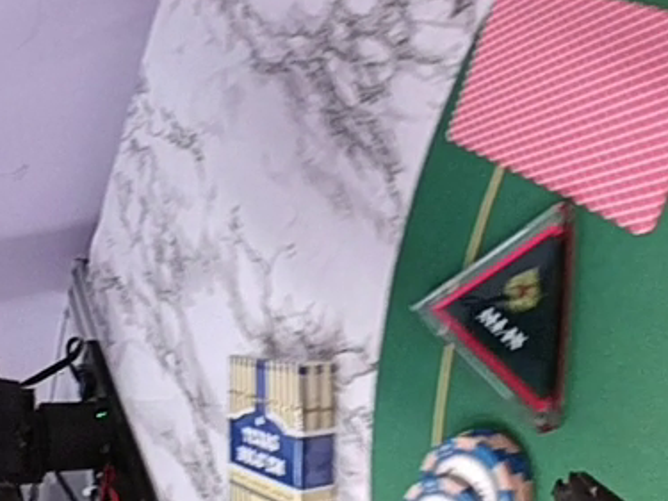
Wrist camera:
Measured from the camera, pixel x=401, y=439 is 9.2 in away.
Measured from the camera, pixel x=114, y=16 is 20.7 in away.
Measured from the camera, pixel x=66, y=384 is 24.5 in away.
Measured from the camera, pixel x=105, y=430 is 19.2 in away.
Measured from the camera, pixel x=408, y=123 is 9.6 in away.
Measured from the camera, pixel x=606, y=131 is 6.7 in away.
